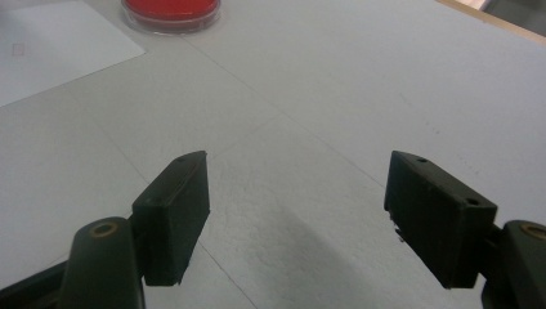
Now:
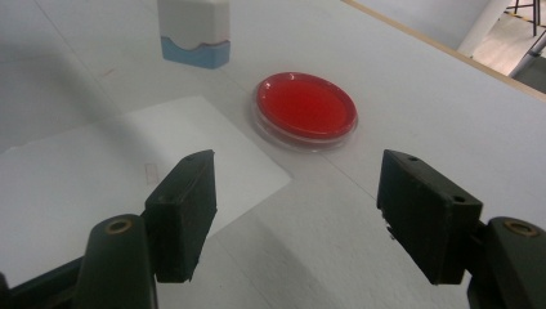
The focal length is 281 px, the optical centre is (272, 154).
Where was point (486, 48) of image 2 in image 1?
out of view
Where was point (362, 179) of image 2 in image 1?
[212, 51]
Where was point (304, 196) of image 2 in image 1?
[152, 62]
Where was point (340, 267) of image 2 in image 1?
[165, 101]
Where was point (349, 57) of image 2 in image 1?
out of view
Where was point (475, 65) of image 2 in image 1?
out of view
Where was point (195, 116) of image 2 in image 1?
[70, 14]
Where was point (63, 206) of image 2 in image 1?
out of view
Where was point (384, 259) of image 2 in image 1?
[206, 97]
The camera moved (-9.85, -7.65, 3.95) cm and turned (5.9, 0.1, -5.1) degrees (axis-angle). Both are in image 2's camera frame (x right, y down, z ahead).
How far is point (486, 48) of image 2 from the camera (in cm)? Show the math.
In image 1: out of view, so can't triangulate
Depth by eye ≈ 222.8 cm
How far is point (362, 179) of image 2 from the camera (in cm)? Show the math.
In image 1: (212, 51)
Lens distortion: small
Corrected for the turn = (212, 51) rotated by (-5.9, -0.1, 5.1) degrees = (221, 78)
Shift in x = 221 - 362 = -141 px
Pixels from centre = 221 - 272 = -51 px
Depth = (focal length · move right - pixels from centre · move ahead) / shift = (281 · (-9.85) - (-51) · 3.95) / (-141) = (-2767.85 - (-201.45)) / (-141) = -2566.4 / (-141) = 18.2 cm
